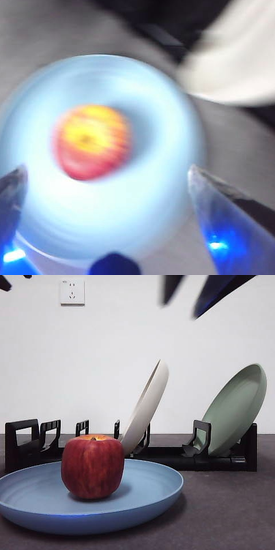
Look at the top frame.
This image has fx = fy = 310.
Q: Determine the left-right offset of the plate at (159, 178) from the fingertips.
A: Something like 4.7 centimeters right.
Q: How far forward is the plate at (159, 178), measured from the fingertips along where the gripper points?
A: 15.1 centimeters or so.
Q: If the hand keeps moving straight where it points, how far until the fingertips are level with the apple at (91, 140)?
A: 12.3 centimeters more.
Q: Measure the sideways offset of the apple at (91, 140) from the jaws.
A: Close to 1.5 centimeters left.
